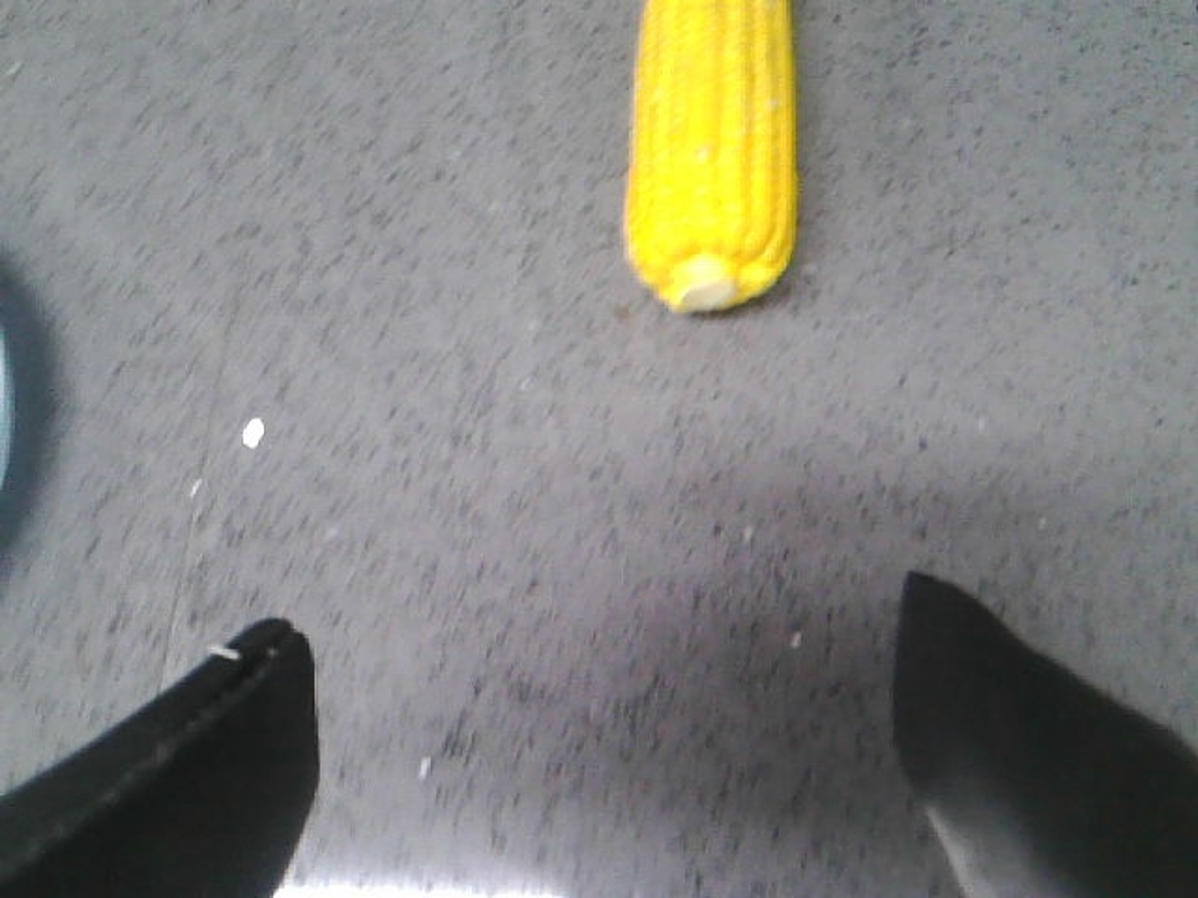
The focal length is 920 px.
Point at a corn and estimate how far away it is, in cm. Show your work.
Location: (714, 173)
Edges: (631, 156), (794, 156)
Apparent size = 794 − 631 = 163 px
Real size ≈ 4.7 cm
Distance = focal length × real size ÷ apparent size = 920 × 4.7 ÷ 163 = 26.5 cm
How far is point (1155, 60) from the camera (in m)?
0.325
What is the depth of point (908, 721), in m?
0.116
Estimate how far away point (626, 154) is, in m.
0.316
